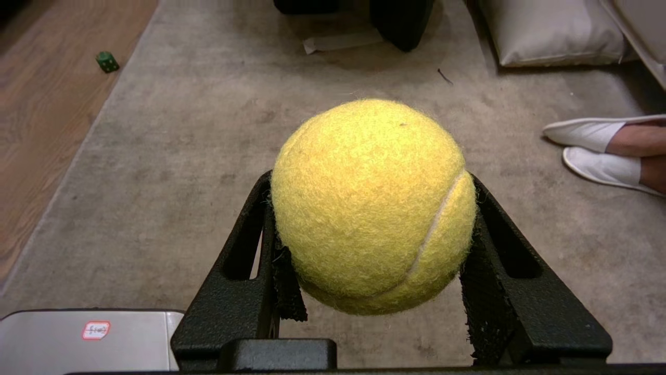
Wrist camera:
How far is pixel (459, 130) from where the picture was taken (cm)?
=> 92.5 cm, roughly.
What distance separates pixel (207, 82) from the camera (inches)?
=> That's 41.3 in.
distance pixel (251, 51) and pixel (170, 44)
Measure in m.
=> 0.290 m
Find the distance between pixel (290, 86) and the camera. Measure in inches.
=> The camera is 40.6 in from pixel (290, 86).
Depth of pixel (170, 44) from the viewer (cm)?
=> It's roughly 116.2 cm from the lens.
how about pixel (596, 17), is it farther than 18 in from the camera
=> yes
